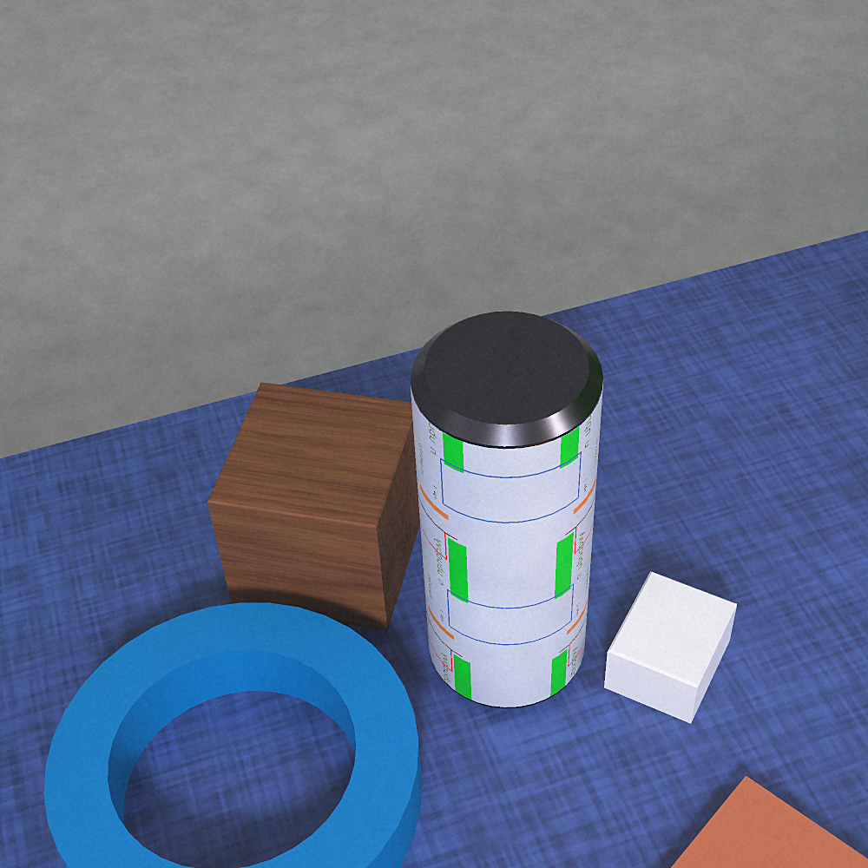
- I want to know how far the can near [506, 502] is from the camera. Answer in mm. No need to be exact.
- roughly 375 mm
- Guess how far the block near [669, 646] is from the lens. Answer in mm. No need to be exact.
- roughly 443 mm
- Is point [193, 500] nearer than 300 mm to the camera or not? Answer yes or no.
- no
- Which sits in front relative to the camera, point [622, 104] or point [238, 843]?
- point [238, 843]
